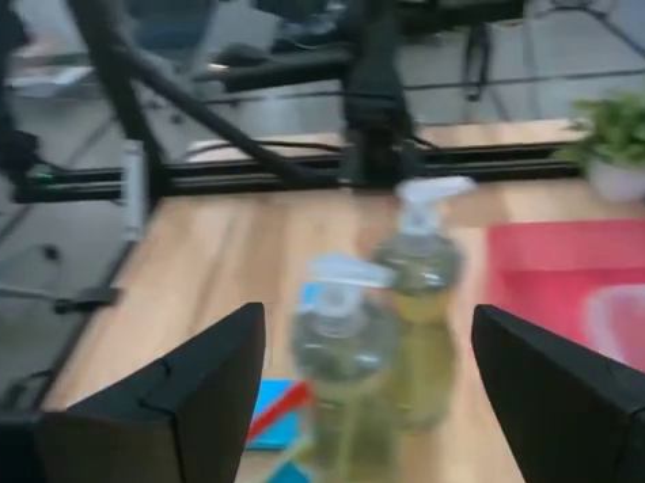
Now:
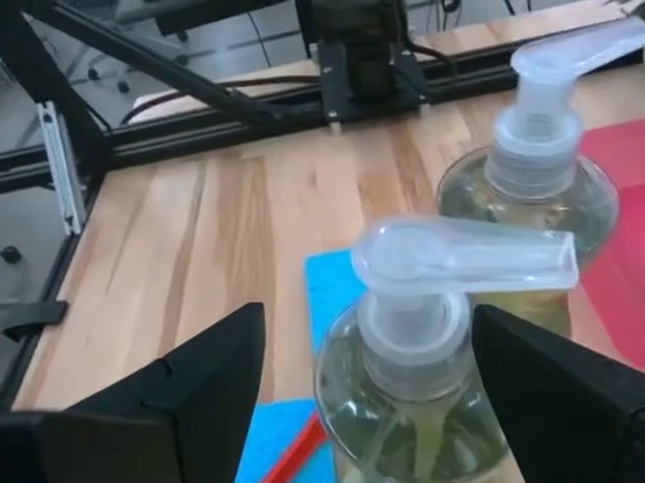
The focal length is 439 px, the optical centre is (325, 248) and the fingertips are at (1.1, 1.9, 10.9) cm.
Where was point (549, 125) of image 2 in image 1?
[424, 221]
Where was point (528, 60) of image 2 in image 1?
[406, 188]
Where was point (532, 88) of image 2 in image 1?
[412, 202]
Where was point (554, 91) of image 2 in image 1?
[424, 206]
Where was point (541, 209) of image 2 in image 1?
[424, 262]
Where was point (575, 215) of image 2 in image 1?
[442, 266]
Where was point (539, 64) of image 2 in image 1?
[413, 191]
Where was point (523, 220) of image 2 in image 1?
[413, 267]
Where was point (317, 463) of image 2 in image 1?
[287, 421]
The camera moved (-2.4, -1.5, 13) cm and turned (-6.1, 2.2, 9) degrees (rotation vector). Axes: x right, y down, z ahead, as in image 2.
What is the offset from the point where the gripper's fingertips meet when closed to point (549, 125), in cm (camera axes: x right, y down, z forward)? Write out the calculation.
Same point in image 1: (424, 221)
Lens distortion: small
With the camera's turn undone = (424, 221) rotated by (6.1, -2.2, -9) degrees = (399, 160)
Parallax in x = 399 - 549 = -150 px
Pixels from centre = 399 - 325 = 74 px
Depth = (focal length · move right - pixels from centre · move ahead) / parallax = (439 · (-2.4) - 74 · 13) / (-150) = (-1053.6 - 962) / (-150) = -2015.6 / (-150) = 13.4 cm
Right of the camera = (x - centre x) · depth / focal length = (549 - 325) · 13.4 / 439 = 6.8 cm
Down from the camera = (y - centre y) · depth / focal length = (125 - 248) · 13.4 / 439 = -3.8 cm
From the fingertips = (right, down, depth) - fingertips = (6.8, -3.8, 13.4) - (1.1, 1.9, 10.9) = (5.7, -5.7, 2.5) cm
Between the fingers? no
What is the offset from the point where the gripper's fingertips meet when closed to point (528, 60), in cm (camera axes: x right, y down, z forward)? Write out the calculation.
Same point in image 1: (406, 188)
Lens distortion: small
With the camera's turn undone = (406, 188) rotated by (6.1, -2.2, -9) degrees = (376, 129)
Parallax in x = 376 - 528 = -152 px
Pixels from centre = 376 - 325 = 51 px
Depth = (focal length · move right - pixels from centre · move ahead) / parallax = (439 · (-2.4) - 51 · 13) / (-152) = (-1053.6 - 663) / (-152) = -1716.6 / (-152) = 11.3 cm
Right of the camera = (x - centre x) · depth / focal length = (528 - 325) · 11.3 / 439 = 5.2 cm
Down from the camera = (y - centre y) · depth / focal length = (60 - 248) · 11.3 / 439 = -4.8 cm
From the fingertips = (right, down, depth) - fingertips = (5.2, -4.8, 11.3) - (1.1, 1.9, 10.9) = (4.1, -6.7, 0.4) cm
Between the fingers? no
